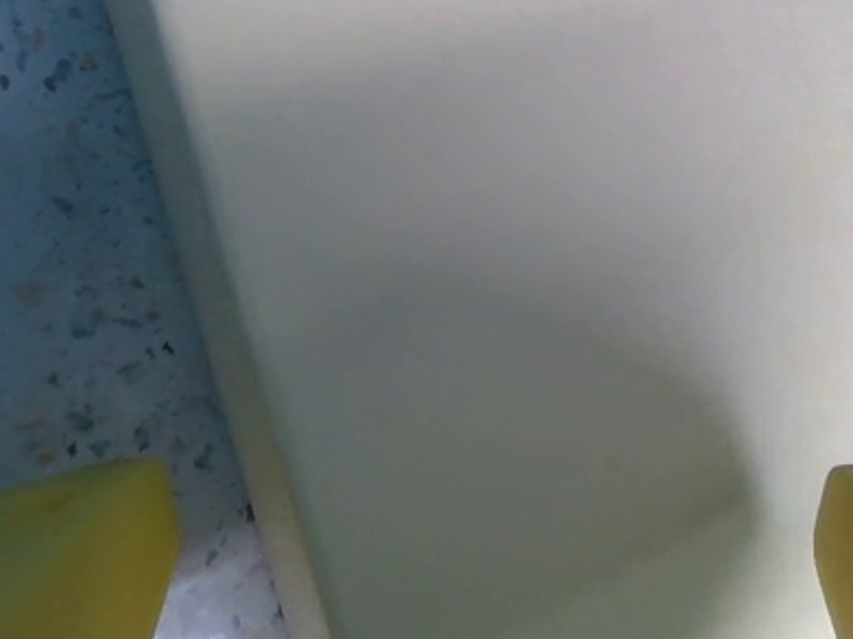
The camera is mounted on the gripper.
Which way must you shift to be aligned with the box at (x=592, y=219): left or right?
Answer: right
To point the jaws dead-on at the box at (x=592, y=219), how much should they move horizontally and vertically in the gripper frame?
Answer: right 10 mm, then up 30 mm
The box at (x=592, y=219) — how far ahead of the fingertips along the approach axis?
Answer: approx. 11 mm
